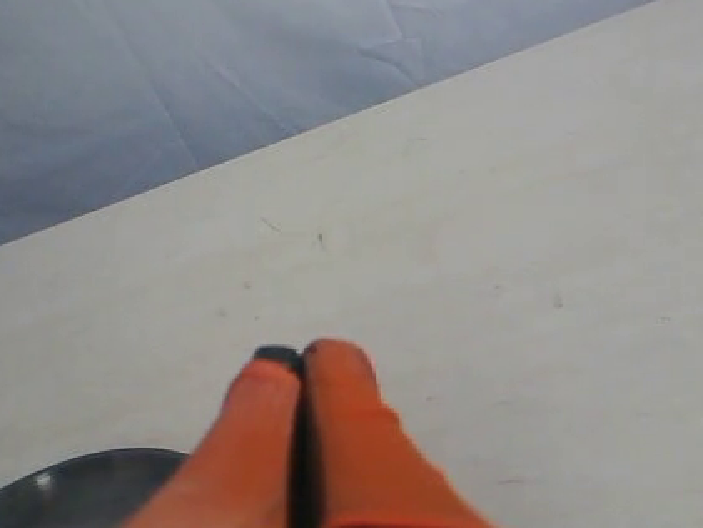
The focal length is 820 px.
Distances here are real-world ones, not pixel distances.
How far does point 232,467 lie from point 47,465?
40.6 cm

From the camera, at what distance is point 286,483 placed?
8.4 centimetres

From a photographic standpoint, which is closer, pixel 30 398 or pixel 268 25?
pixel 30 398

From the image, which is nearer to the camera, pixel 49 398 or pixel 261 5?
pixel 49 398

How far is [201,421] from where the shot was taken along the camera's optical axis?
0.430m

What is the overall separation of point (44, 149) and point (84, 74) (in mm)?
95

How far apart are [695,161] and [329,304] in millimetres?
210

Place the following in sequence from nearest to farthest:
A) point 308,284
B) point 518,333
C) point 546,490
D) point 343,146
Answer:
point 546,490
point 518,333
point 308,284
point 343,146

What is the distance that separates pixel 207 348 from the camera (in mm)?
479

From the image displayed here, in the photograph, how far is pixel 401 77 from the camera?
0.756m

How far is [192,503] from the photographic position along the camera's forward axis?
7.7 cm

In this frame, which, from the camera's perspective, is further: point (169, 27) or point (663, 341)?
point (169, 27)

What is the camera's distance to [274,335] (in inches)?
18.29

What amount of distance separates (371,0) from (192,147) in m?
0.224

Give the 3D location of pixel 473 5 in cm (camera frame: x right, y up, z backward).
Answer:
(10.8, 22.9, -72.0)

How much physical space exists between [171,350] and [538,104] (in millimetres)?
289

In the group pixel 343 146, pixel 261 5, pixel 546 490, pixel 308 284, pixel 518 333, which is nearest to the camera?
pixel 546 490

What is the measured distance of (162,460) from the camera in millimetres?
394

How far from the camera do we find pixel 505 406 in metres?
0.363

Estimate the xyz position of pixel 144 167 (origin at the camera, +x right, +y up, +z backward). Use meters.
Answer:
(-0.206, 0.095, -0.803)

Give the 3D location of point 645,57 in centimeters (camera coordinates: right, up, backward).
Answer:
(19.6, 13.8, -55.3)

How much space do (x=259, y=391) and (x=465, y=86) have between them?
552 millimetres

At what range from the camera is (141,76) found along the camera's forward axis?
750mm
